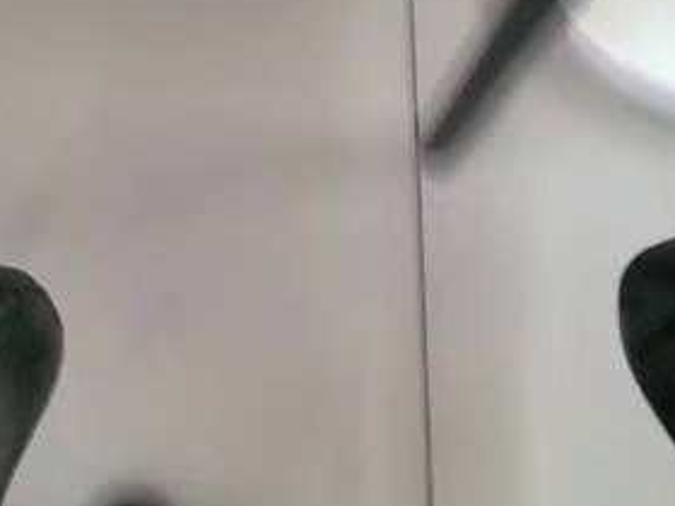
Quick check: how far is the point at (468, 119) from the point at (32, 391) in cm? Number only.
52.2
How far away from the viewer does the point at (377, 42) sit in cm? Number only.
72.7
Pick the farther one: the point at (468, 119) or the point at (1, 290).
point at (468, 119)
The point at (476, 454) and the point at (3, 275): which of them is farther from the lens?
point at (476, 454)
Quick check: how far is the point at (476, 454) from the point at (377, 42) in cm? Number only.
30.4
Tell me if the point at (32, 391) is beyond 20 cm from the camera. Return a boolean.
False
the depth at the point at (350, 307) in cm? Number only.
66.4
